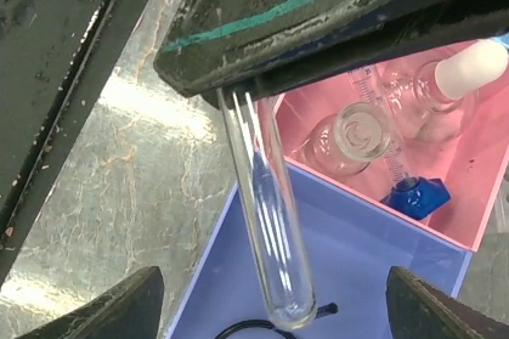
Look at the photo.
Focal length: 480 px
**Question:** To set a cup down as far from the white stopper as possible, which side of the image should it go on, right or left?
1. right
2. left
**Answer:** 2. left

**Question:** Which image direction, right or left, takes a centred tool toward the white stopper?
1. right
2. left
**Answer:** 1. right

